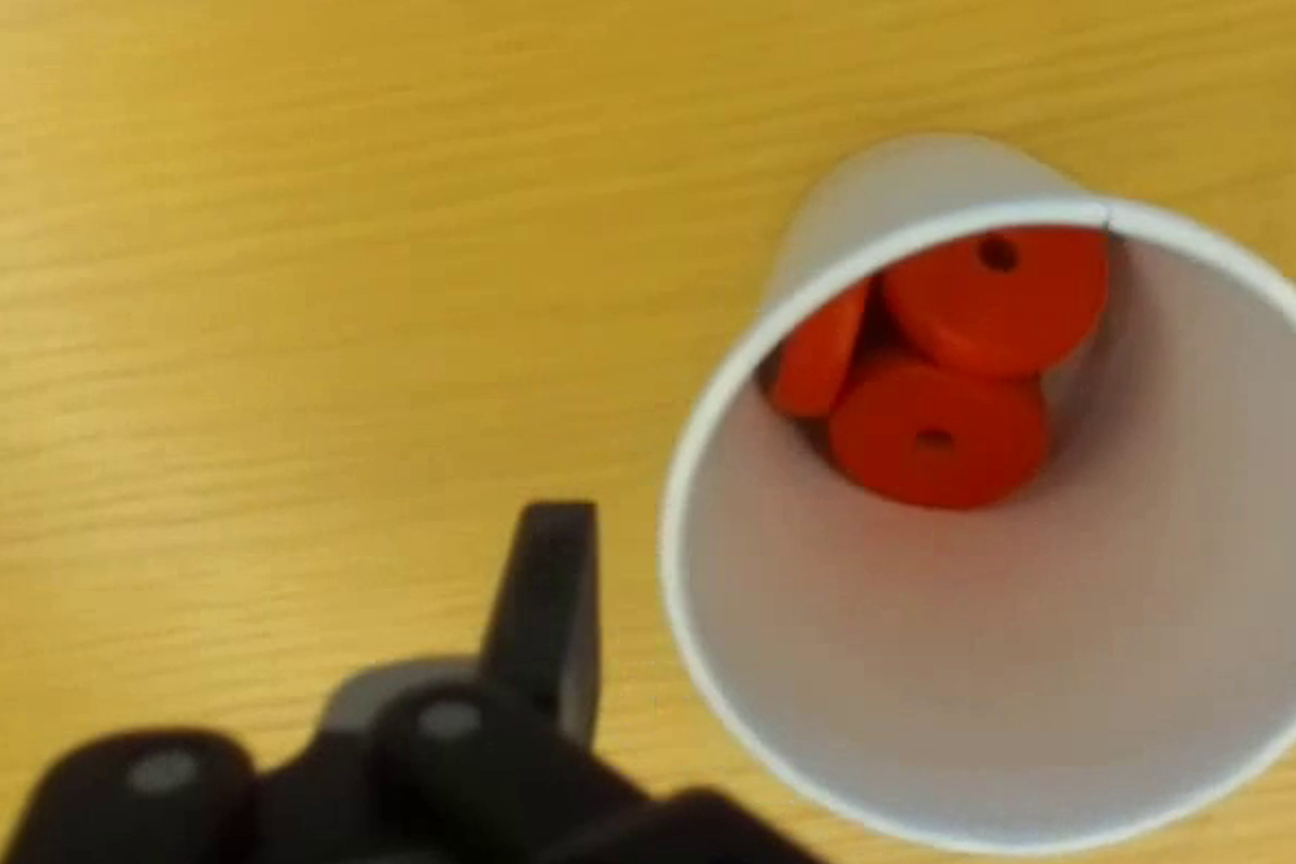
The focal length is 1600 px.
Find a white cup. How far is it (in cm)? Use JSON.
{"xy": [1020, 670], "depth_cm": 23.6}
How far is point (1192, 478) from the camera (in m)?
0.24
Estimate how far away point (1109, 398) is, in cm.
28.1
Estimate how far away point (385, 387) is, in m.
0.30
